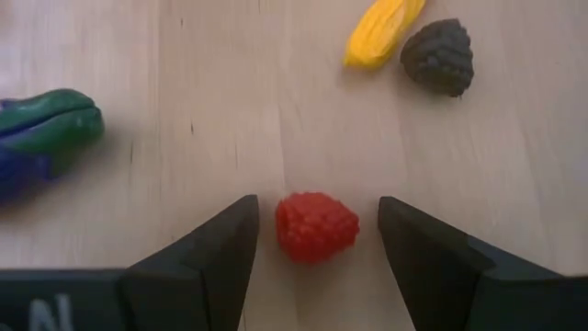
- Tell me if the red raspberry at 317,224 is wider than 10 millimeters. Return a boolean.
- true
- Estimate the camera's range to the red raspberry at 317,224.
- about 9.4 centimeters
